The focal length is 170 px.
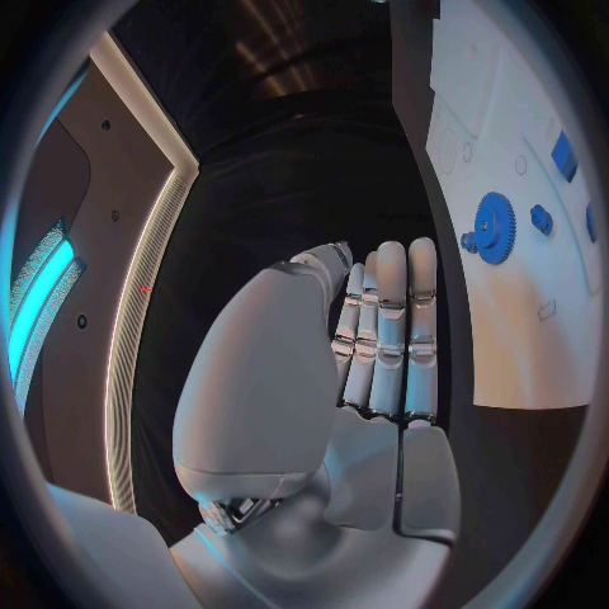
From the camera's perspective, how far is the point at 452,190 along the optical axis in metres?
0.196

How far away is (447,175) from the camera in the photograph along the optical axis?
202 mm

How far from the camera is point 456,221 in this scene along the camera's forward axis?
0.198 metres
